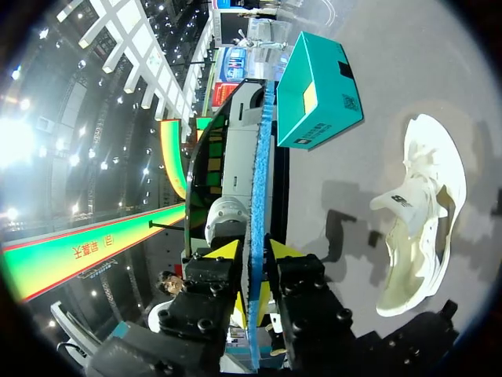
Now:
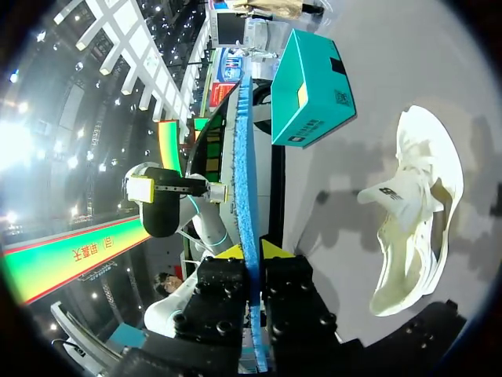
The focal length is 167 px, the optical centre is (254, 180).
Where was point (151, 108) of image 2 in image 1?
[154, 107]
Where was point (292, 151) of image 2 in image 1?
[296, 153]
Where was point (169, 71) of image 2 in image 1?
[172, 70]
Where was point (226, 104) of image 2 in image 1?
[229, 104]
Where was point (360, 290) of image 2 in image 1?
[364, 291]
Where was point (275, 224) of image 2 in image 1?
[277, 225]
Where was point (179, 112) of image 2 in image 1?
[181, 111]
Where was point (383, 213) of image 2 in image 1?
[391, 218]
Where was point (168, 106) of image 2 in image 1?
[170, 105]
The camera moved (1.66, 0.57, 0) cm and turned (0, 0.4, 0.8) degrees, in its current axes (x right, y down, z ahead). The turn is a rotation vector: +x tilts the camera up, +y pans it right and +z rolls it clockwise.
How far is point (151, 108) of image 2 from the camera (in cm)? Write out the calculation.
In image 1: (154, 107)
Lens distortion: too large to triangulate
Depth: about 523.0 cm
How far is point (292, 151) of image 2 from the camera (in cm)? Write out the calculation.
In image 1: (296, 153)
Lens distortion: small
Without the rotation = (296, 153) rotated by (0, -0.4, -0.8) degrees = (294, 152)
Parallax in x = 294 - 292 = 2 px, too small to triangulate
Depth: about 83.8 cm
